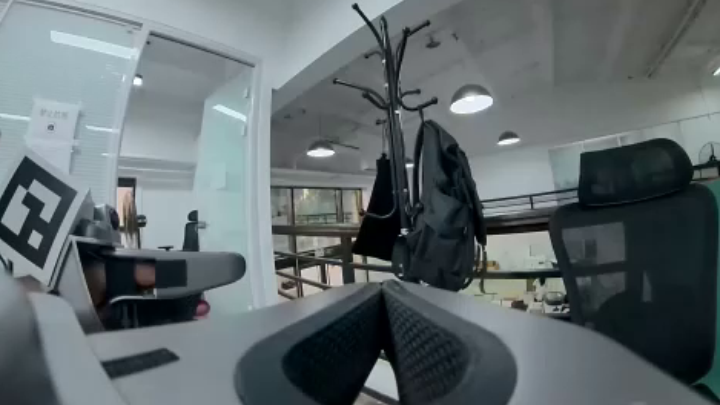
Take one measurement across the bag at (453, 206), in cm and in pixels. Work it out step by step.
Physical span: about 14.4 cm
Opposite edges: (418, 204), (480, 209)
Span in pixels = sqrt((480 - 418)^2 + (209 - 204)^2) = 62 px
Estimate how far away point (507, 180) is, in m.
5.898
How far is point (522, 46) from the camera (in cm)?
325.0
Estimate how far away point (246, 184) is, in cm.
152.8
